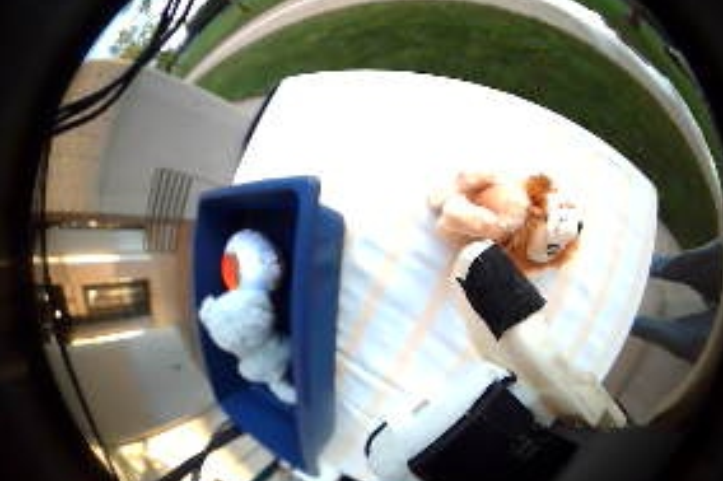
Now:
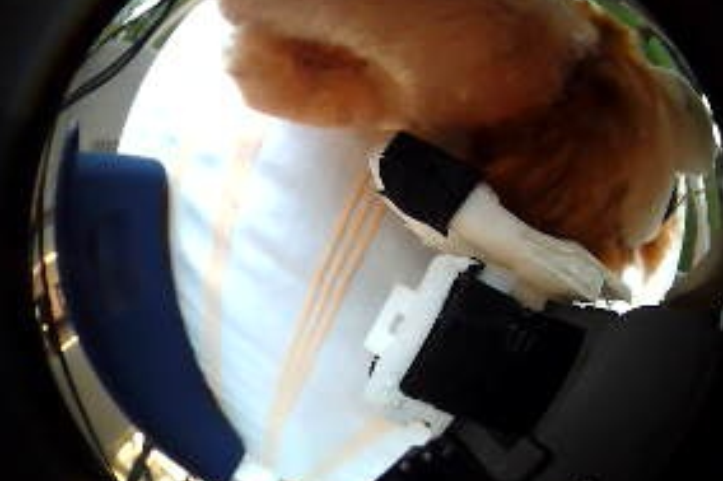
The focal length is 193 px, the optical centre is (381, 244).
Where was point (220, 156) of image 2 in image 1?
[392, 218]
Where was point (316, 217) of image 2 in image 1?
[446, 246]
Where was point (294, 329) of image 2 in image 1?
[431, 296]
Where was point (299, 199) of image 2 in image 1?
[439, 240]
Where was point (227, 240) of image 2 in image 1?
[398, 257]
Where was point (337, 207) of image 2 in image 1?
[454, 243]
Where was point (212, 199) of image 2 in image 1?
[388, 238]
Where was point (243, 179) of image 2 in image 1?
[409, 230]
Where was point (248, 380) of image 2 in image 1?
[385, 340]
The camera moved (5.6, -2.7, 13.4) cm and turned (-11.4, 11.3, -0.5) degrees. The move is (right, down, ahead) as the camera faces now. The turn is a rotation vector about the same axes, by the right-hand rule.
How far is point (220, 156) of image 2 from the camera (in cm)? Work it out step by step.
Match in image 1: (392, 218)
Lens distortion: too large to triangulate
Depth by eye ~ 7.7 cm
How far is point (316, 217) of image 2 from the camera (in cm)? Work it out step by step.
Match in image 1: (446, 246)
Lens distortion: small
Corrected for the turn = (446, 246) rotated by (11.4, -11.3, 0.5) degrees = (407, 208)
Parallax in x = 407 - 316 = 91 px
Pixels from centre = 407 - 381 = 26 px
Depth = (focal length * move right - pixels from centre * move ahead) / parallax = (193 * 5.6 - 26 * 13.4) / 91 = (1080.8 - 348.4) / 91 = 732.4 / 91 = 8.0 cm
